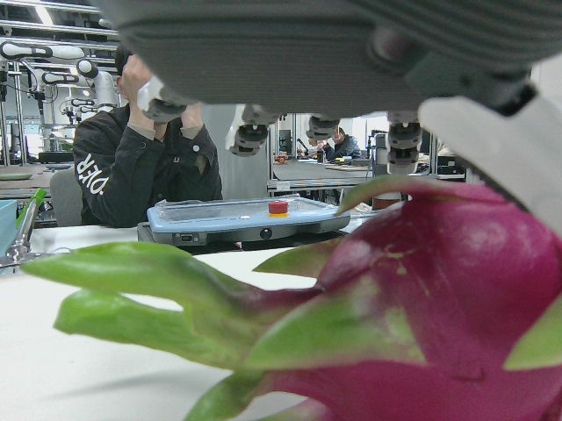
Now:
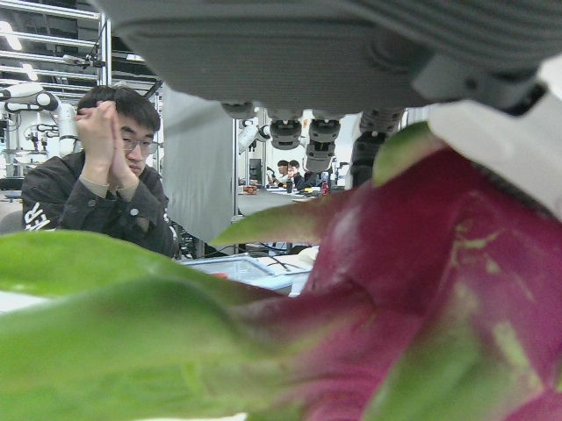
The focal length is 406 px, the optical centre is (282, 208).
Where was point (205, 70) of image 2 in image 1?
moved
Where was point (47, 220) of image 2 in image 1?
[99, 170]
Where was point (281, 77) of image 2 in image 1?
moved
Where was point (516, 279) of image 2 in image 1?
moved
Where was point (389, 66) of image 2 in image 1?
on the gripper
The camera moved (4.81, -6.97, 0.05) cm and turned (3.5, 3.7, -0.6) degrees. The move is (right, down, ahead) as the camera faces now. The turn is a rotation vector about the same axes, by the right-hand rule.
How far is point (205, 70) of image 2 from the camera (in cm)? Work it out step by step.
Match in image 1: it moved, so can't triangulate
Depth by eye: about 8.6 cm
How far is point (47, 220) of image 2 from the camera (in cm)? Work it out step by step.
Match in image 1: (99, 170)
Lens distortion: small
With the camera's turn undone = (99, 170) rotated by (-3.5, -3.7, 0.6) degrees = (68, 192)
Disparity in y = 192 - 220 = -28 px
Pixels from centre = 192 - 208 = -16 px
Depth = (focal length * move down - pixels from centre * move ahead) / disparity = (406 * (-6.97) - (-16) * 0.05) / (-28) = (-2829.82 - (-0.8)) / (-28) = -2829.02 / (-28) = 101.0 cm
